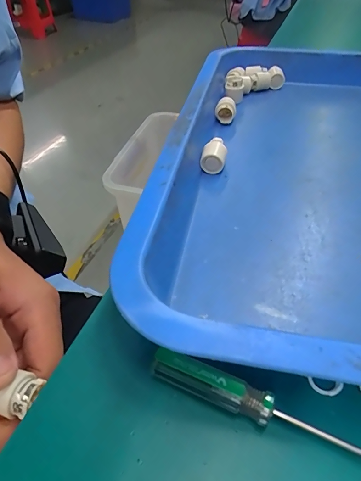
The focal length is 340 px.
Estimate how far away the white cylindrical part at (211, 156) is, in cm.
28.9
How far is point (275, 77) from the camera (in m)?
0.41
